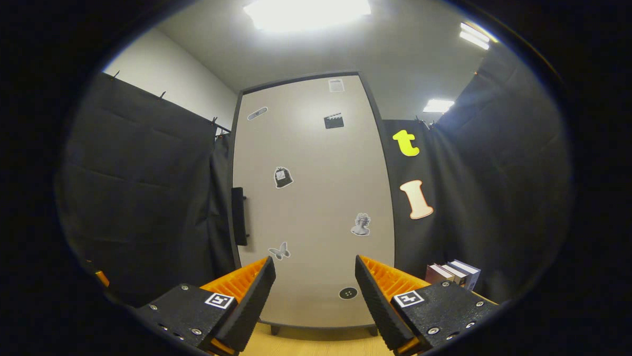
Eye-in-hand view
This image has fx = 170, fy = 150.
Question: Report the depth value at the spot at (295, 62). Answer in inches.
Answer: 65.2 in

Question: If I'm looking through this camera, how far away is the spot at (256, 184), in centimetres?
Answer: 36.4 cm

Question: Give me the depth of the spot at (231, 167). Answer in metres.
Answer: 0.385 m

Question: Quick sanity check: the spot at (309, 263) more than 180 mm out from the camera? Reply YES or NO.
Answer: YES

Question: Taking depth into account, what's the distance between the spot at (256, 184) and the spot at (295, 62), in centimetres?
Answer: 213.3 cm

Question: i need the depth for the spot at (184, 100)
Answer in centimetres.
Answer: 131.0 cm

